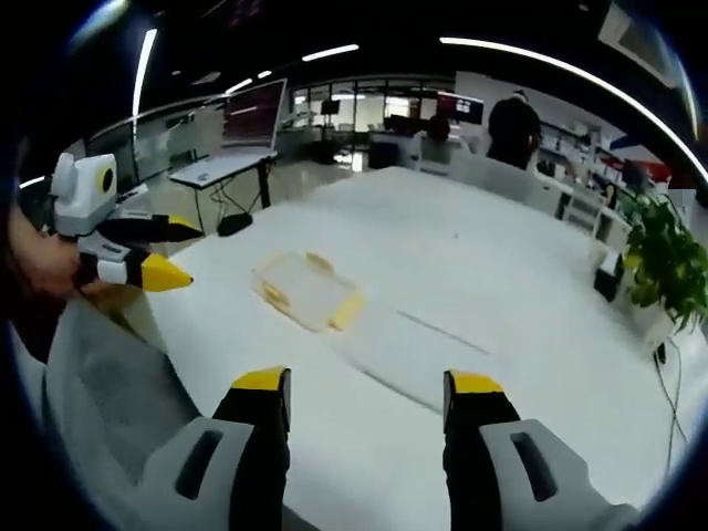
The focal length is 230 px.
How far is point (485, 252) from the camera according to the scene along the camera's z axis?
18.77 inches

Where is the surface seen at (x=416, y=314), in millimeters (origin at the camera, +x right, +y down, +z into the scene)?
(74, 66, 326)

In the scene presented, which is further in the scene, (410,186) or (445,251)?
(410,186)

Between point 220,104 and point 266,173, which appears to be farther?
point 220,104

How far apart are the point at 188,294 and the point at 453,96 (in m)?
3.460

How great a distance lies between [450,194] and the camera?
0.817 metres

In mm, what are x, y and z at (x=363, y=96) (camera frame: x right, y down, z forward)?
(-29, -4281, 4696)

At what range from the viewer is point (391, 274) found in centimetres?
39.8

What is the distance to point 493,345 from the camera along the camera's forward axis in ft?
0.912

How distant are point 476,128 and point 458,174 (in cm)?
326.3

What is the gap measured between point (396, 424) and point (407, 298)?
195mm

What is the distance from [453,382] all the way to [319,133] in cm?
571.2

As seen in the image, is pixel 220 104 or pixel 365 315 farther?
pixel 220 104

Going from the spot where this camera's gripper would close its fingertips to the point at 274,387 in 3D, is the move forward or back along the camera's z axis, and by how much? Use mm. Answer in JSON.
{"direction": "back", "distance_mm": 44}

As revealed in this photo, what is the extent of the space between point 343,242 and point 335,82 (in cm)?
629.0

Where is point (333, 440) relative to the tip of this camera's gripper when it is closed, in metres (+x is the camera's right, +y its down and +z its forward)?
(-0.041, 0.112, 0.054)

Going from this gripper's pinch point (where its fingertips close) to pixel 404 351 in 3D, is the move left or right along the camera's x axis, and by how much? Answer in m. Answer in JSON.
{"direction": "right", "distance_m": 0.038}

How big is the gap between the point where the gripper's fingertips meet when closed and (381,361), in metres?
0.147

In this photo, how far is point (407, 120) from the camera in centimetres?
442.1

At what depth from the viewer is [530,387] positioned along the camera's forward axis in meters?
0.217

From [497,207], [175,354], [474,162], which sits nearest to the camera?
[175,354]

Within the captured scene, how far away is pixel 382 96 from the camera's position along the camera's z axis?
4.635 m

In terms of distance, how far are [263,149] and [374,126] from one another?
17.927ft

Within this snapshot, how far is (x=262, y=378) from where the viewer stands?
8.9cm

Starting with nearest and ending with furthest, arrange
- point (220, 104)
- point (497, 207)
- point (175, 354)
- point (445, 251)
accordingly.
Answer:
point (175, 354) → point (445, 251) → point (497, 207) → point (220, 104)

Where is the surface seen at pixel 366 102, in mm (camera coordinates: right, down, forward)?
(53, -4125, 4752)

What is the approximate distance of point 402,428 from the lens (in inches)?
7.68
